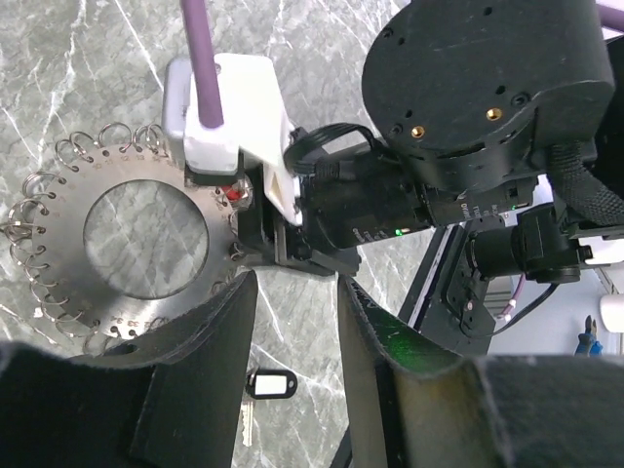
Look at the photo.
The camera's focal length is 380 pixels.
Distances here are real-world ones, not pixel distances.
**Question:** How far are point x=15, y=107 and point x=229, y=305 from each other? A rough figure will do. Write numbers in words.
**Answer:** two hundred thirty-seven millimetres

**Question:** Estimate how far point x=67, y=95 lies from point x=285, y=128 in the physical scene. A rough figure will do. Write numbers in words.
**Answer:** one hundred seventy-eight millimetres

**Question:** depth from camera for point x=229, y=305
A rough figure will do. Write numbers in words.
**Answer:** one hundred seven millimetres

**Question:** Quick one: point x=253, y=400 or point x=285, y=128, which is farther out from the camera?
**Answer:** point x=253, y=400

